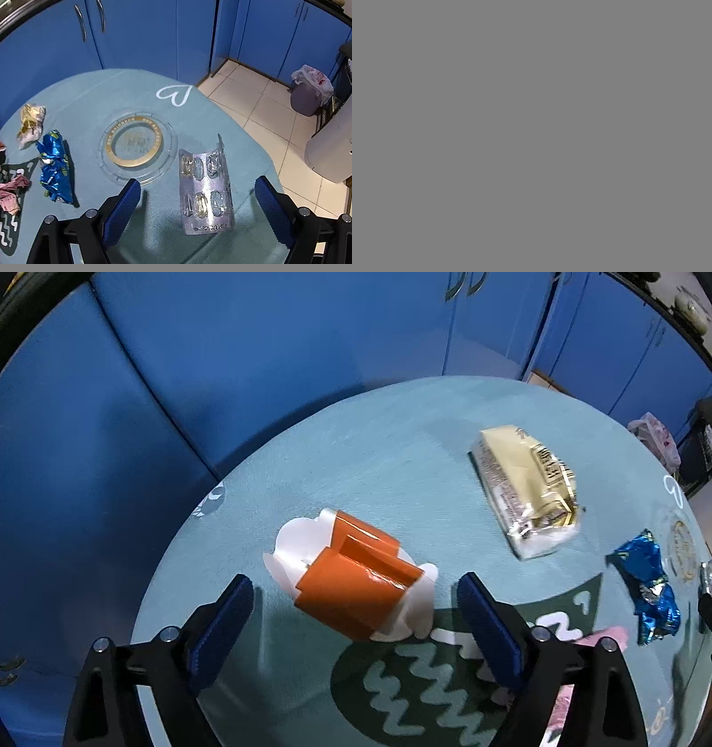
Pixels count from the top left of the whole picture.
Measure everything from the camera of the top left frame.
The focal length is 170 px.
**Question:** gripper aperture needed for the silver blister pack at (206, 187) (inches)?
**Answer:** 1.7 in.

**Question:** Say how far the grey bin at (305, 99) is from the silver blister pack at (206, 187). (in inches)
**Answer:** 44.9 in.

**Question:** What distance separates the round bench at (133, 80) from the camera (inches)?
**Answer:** 8.6 in.

